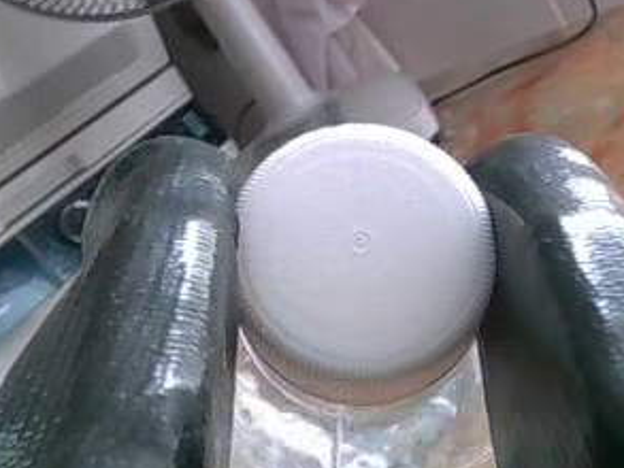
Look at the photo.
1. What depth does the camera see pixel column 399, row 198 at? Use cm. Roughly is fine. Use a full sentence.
Relative to the camera, pixel column 399, row 198 sits at a depth of 9 cm.
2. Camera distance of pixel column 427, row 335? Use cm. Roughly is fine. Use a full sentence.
From the viewpoint of this photo, pixel column 427, row 335 is 9 cm away.
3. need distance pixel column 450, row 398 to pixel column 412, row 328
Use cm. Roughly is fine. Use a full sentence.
The segment joining pixel column 450, row 398 and pixel column 412, row 328 has a length of 2 cm.
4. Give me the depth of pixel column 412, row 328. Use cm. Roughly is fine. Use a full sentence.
Along the camera's viewing axis, pixel column 412, row 328 is 9 cm out.
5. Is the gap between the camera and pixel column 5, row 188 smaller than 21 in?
No
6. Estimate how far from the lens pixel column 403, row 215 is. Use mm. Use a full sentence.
The distance between the lens and pixel column 403, row 215 is 89 mm.
